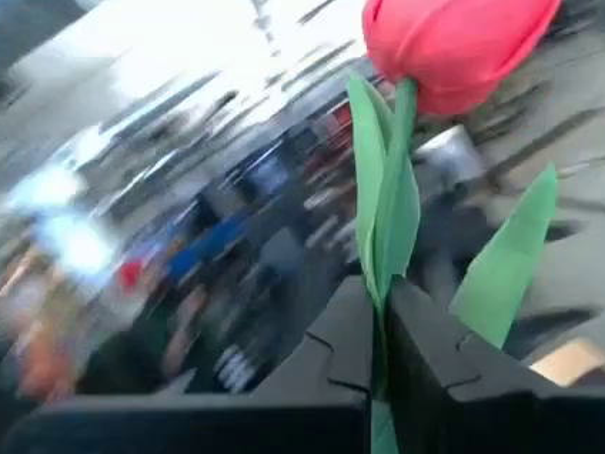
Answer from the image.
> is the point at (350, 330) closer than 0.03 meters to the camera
No.
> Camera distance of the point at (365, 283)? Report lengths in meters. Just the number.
0.098
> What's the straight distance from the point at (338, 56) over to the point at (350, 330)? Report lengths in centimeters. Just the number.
441.6
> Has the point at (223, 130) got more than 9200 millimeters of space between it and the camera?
No.
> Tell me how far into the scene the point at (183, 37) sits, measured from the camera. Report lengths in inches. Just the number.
159.8
